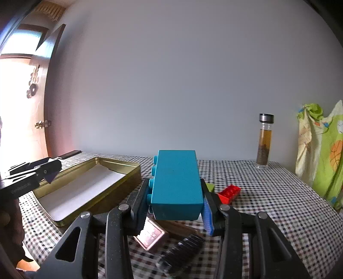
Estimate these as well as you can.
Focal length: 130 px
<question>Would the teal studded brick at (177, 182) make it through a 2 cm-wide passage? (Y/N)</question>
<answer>N.</answer>
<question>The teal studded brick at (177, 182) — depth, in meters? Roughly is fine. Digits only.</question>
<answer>0.10</answer>
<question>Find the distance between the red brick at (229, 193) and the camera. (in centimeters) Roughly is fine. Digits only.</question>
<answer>27</answer>
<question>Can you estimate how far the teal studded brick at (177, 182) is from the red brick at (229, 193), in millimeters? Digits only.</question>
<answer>225</answer>
